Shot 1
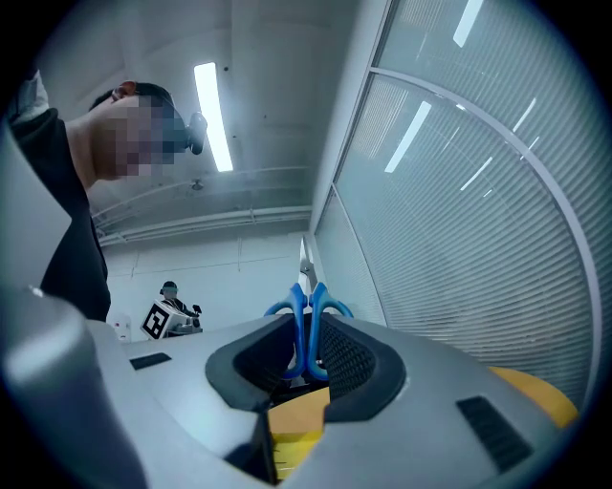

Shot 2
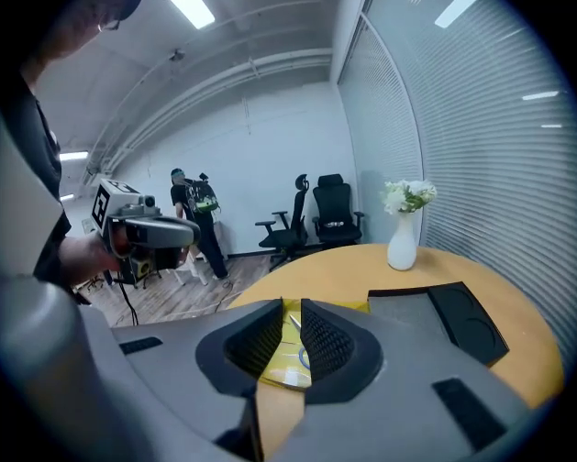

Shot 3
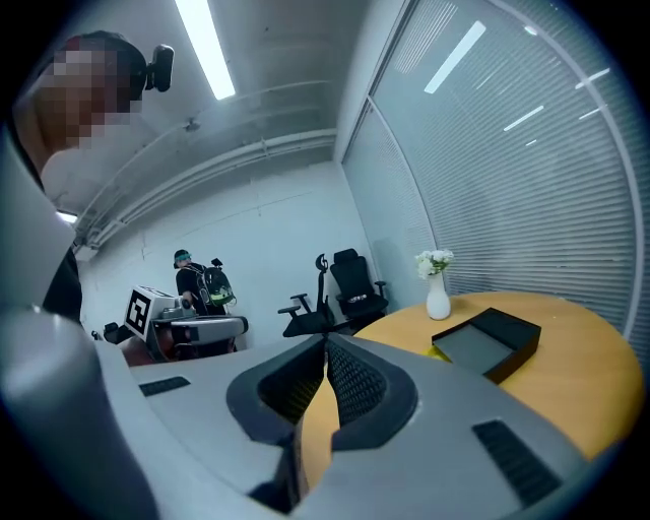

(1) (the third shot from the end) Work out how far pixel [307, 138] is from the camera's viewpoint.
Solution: 6.9 feet from the camera.
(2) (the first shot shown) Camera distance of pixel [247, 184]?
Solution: I'd estimate 8.0 feet.
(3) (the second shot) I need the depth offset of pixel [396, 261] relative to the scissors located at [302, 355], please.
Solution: Pixel [396, 261] is 0.5 feet farther back.
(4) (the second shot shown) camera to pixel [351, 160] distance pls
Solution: 5.8 feet from the camera.
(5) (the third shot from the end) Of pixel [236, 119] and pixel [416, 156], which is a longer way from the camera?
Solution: Pixel [236, 119] sits farther back.
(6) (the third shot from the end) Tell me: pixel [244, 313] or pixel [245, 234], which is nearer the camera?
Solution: That's pixel [244, 313].
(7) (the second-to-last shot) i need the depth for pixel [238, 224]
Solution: About 7.5 feet.
